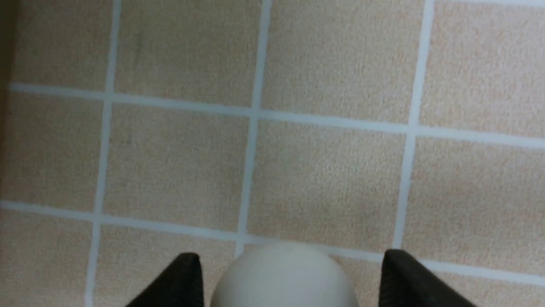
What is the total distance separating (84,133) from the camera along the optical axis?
142 millimetres

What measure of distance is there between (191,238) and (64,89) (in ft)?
0.202

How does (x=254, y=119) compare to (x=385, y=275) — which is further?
(x=254, y=119)

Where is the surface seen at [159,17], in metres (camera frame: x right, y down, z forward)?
(-0.035, -0.041, 0.139)

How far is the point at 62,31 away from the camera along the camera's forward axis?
0.142 meters

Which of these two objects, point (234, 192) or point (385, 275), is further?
point (234, 192)

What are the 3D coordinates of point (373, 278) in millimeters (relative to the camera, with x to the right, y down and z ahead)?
(30, 37, 132)

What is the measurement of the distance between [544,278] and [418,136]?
0.177 ft

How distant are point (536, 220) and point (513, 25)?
2.18 inches

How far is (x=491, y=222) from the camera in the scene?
0.420 ft

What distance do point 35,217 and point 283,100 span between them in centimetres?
8.8

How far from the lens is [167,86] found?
13.9cm

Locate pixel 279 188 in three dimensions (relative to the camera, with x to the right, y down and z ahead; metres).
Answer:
(0.002, 0.011, 0.135)

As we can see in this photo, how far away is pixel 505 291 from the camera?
12.8 cm

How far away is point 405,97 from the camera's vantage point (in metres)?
0.130

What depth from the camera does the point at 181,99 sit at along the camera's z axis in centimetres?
13.8

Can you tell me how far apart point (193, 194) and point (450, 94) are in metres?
0.082

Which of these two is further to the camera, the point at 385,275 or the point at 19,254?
the point at 19,254

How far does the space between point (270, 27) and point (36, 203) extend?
0.093m

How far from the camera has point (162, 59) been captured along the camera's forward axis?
13.9cm

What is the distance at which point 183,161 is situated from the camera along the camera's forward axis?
0.139 m
